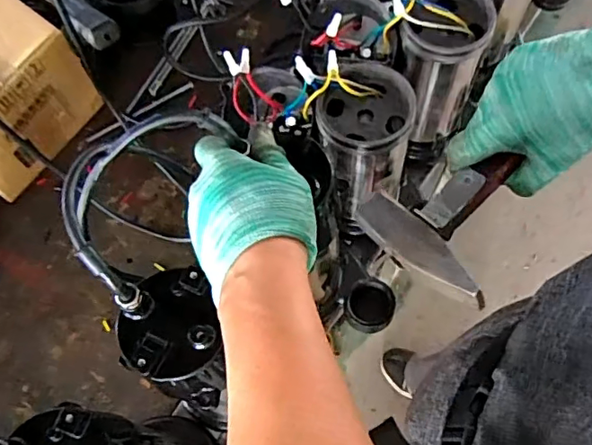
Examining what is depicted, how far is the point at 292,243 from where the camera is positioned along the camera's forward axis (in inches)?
14.00

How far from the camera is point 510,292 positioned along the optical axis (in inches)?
57.43

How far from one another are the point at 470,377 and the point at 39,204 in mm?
556

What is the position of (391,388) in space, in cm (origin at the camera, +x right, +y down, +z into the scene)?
(24.6, 43.2, 132.6)

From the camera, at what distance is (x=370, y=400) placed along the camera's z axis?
130.9 cm

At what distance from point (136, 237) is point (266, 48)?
322mm

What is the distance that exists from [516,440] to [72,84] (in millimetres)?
612

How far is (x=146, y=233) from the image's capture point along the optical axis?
66.7cm

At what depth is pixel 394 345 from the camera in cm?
137.0

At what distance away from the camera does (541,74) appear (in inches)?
15.69

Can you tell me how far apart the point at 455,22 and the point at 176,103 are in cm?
36.4

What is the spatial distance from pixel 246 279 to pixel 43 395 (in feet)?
1.33

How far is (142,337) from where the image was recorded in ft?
1.24

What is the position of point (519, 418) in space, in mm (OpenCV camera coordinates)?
(131, 115, 297)

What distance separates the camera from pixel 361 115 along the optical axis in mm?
534

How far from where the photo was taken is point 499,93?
0.41m

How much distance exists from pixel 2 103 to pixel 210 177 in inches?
13.00

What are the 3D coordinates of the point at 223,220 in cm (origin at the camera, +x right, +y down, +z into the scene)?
(-4.8, 0.2, 36.9)
